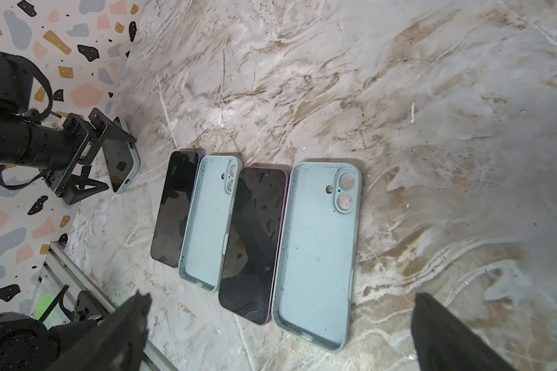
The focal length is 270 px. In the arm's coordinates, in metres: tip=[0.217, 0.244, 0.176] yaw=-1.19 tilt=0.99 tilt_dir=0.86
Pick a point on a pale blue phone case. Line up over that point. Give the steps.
Pale blue phone case: pixel (314, 274)
Spot straight below the gripper: (393, 282)
Error right in the picture ≈ -0.070 m
Error up in the picture ≈ 0.005 m
Picture right, in the arm's axes = (cos(yaw), sin(yaw)) = (cos(-1.19), sin(-1.19)) = (0.372, -0.928)
Picture up, in the arm's axes = (-sin(yaw), cos(yaw)) = (0.928, 0.372)
Move = error right * picture right + error up * picture up = -0.070 * (0.372, -0.928) + 0.005 * (0.928, 0.372) = (-0.021, 0.067) m
New position = tip + move = (0.217, 0.244) + (-0.021, 0.067) = (0.196, 0.311) m
Distance to move = sqrt((-0.021)^2 + 0.067^2) = 0.070 m
Lined up already (within 0.02 m)? 0.070 >= 0.02, so no
